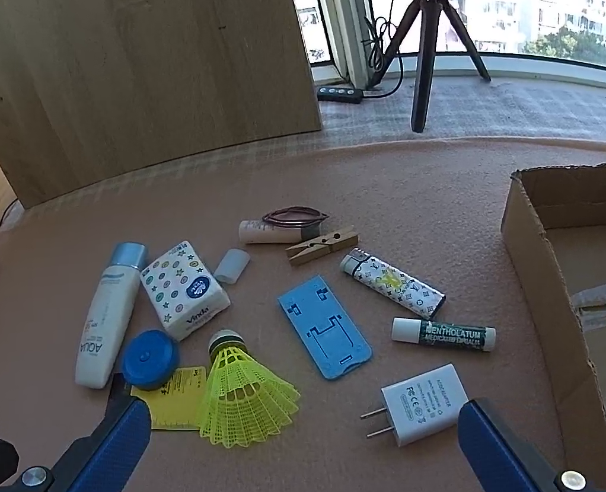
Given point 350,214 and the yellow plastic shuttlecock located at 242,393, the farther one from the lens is point 350,214.
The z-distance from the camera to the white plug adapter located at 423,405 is 18 centimetres.
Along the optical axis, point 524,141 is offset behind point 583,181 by 12 centimetres.
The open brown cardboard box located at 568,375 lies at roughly 16 centimetres from the camera.
